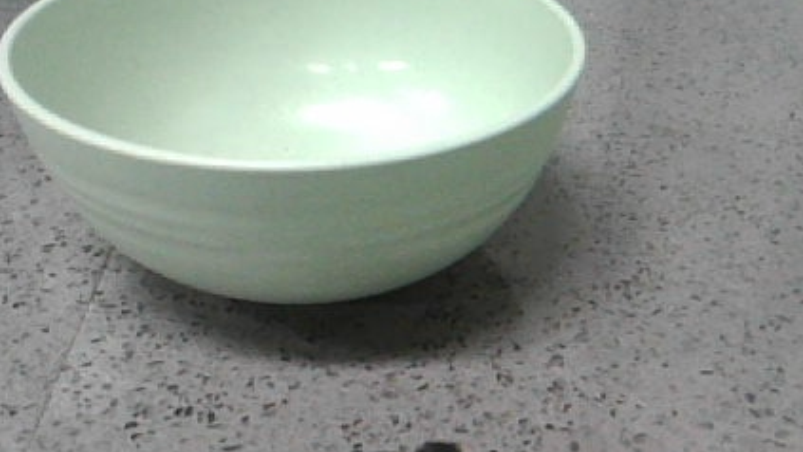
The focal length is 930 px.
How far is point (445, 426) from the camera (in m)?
0.195
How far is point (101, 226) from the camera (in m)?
0.203
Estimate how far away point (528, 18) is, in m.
0.248
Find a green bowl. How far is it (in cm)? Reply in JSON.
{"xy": [289, 124], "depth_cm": 28.4}
